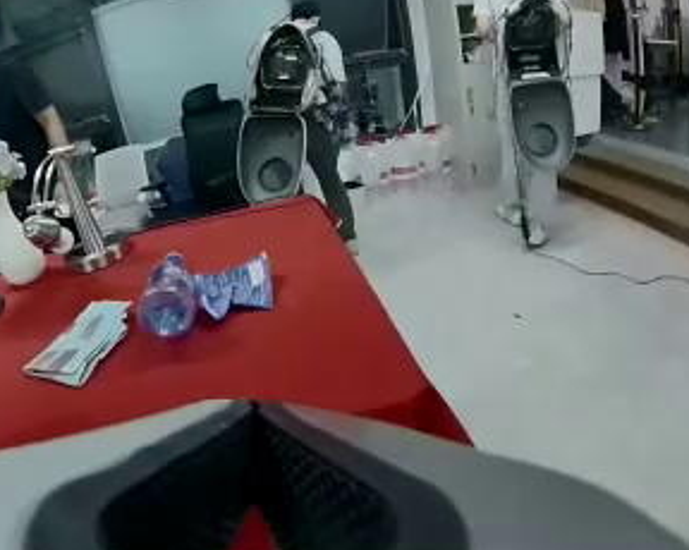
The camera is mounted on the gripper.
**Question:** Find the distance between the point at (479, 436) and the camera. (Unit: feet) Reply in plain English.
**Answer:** 3.7 ft, roughly.

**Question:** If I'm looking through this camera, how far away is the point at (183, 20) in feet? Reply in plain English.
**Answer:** It's roughly 7.5 ft from the lens.

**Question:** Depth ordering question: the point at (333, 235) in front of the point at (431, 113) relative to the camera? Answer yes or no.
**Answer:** yes

